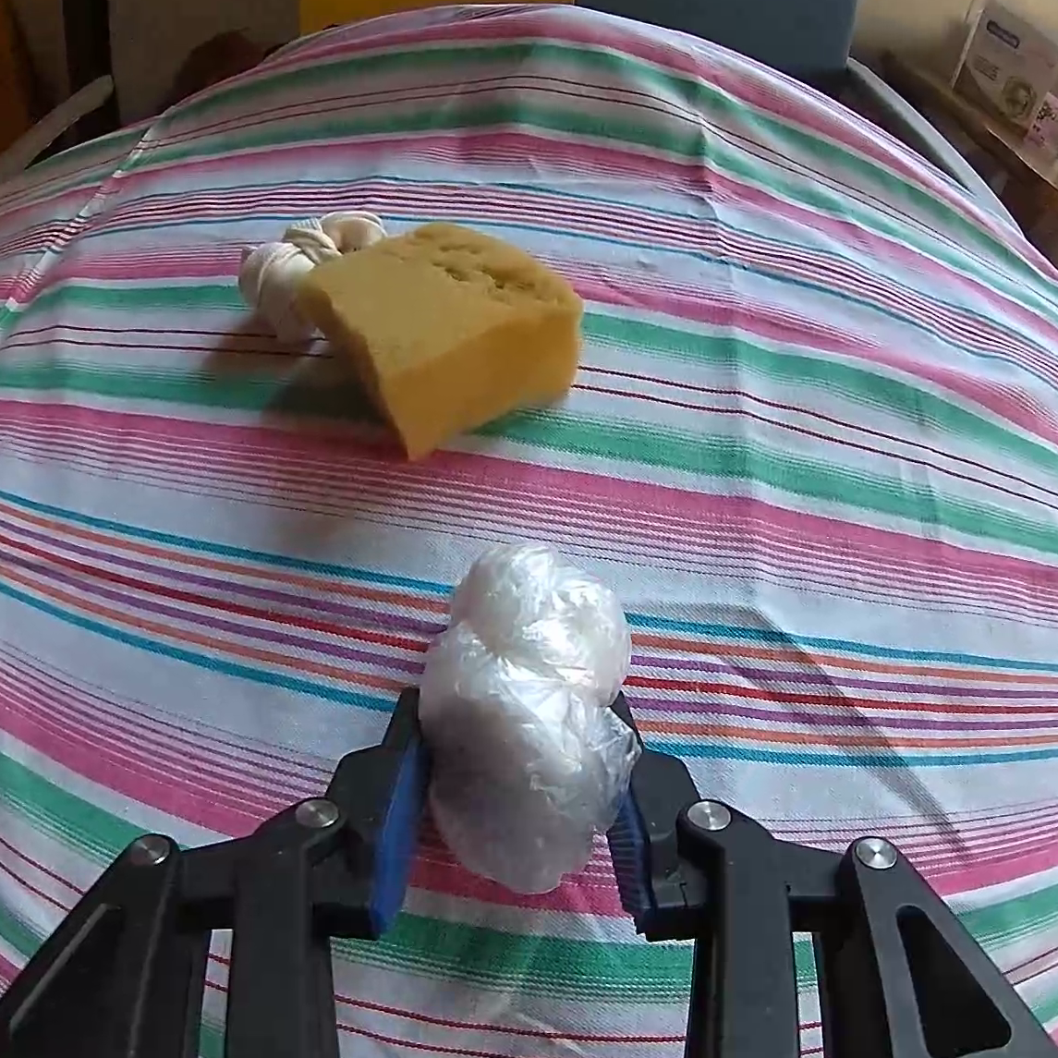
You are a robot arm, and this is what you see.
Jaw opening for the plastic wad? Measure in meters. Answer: Approx. 0.034 metres
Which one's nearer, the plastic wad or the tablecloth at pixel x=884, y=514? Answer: The plastic wad
